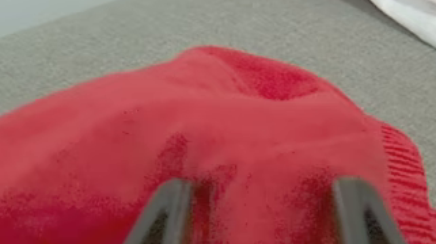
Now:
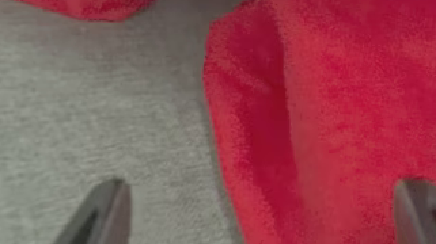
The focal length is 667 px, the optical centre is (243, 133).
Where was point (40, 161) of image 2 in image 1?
out of view
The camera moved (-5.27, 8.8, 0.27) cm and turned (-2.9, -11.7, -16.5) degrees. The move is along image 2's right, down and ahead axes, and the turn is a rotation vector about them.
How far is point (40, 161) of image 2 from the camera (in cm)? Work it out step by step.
In image 1: out of view, so can't triangulate
Depth by eye ≈ 12.9 cm
